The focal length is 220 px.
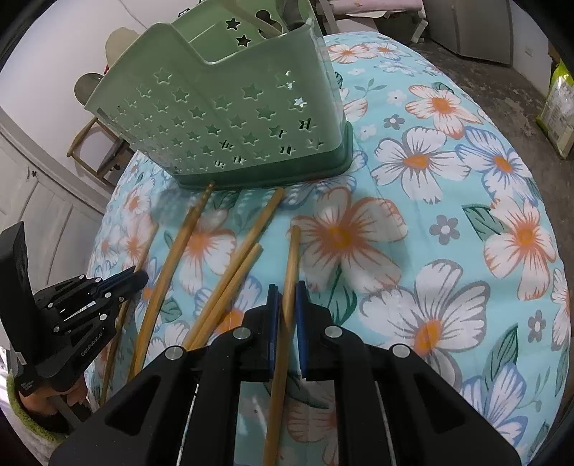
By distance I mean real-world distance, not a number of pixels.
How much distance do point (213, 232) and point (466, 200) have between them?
0.573 feet

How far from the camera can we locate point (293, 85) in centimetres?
8.9

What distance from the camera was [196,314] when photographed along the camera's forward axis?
0.136 meters

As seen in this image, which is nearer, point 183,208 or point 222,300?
point 222,300

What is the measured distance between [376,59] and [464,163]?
173 mm

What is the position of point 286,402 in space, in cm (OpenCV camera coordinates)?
(0.1, 8.8, 9.3)

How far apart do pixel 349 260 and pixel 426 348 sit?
2.48 inches

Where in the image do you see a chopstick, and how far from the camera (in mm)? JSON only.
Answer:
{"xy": [292, 251], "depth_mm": 129}

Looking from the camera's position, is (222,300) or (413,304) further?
(222,300)

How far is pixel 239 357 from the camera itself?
0.231 feet

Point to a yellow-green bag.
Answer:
(559,107)

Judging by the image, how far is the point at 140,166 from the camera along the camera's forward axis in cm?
29.8

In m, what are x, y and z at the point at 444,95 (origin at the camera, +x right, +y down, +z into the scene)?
(0.141, -0.124, 0.125)

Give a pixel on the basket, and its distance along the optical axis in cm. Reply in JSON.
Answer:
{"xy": [233, 118], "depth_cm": 11.3}

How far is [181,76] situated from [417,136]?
155 mm

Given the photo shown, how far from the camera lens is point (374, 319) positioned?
0.096 metres

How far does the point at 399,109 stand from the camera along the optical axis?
14.0 centimetres

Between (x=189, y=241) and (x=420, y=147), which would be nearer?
(x=420, y=147)

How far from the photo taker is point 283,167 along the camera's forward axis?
150mm

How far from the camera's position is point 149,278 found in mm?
171
